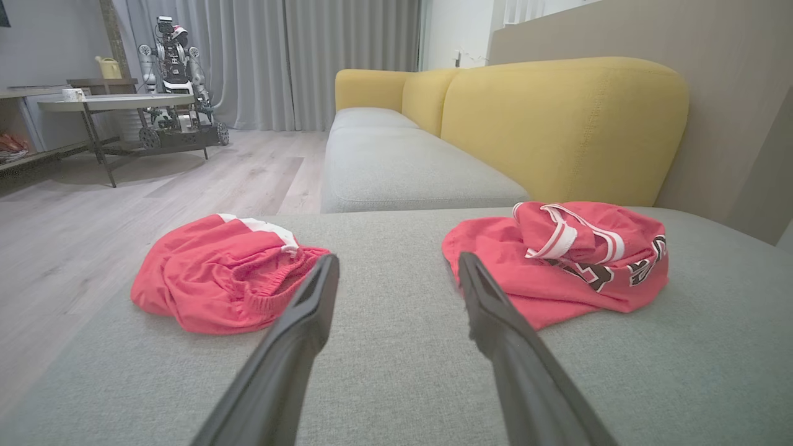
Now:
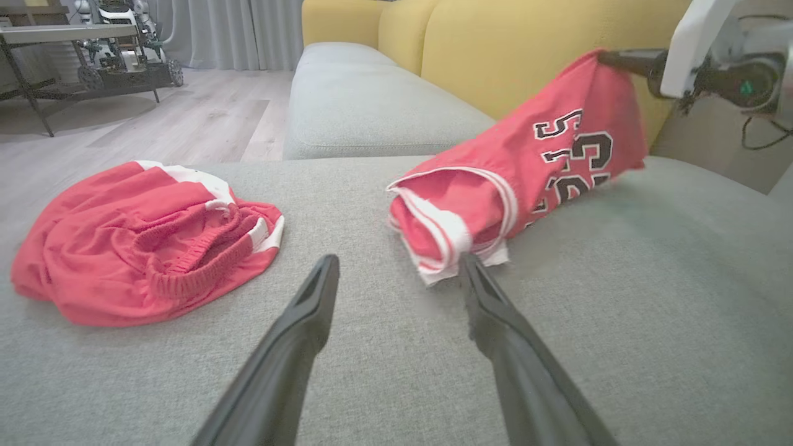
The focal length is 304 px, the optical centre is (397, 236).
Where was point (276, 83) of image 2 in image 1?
[310, 142]
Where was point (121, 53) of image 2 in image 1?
[178, 117]
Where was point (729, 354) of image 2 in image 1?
[702, 374]
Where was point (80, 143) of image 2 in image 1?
[139, 193]
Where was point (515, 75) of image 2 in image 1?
[524, 138]
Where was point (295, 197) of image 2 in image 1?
[340, 243]
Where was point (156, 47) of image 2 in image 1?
[208, 112]
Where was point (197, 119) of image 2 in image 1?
[240, 174]
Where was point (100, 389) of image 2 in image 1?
[210, 376]
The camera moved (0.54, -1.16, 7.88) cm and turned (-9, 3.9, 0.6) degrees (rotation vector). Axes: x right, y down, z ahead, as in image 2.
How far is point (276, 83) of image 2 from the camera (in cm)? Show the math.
Same point in image 1: (310, 142)
Lens distortion: small
Corrected for the turn = (310, 142) rotated by (9, -3.9, -0.6) degrees = (279, 85)
Disparity in x = 279 - 276 = 3 px, too small to triangulate
Depth ≈ 269.5 cm
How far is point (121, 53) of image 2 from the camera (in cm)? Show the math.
Same point in image 1: (178, 117)
Lens distortion: too large to triangulate
Depth ≈ 208.6 cm
